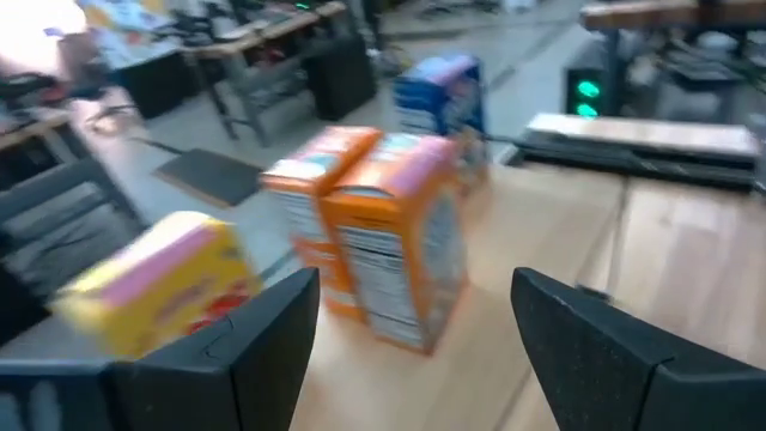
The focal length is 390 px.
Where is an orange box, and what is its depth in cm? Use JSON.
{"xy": [395, 198], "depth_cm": 18.0}
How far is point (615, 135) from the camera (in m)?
0.67
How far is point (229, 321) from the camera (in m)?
0.07
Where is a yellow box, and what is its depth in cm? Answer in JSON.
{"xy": [176, 279], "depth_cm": 18.3}
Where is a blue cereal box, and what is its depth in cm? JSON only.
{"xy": [437, 90], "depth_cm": 29.8}
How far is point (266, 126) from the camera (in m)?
3.78
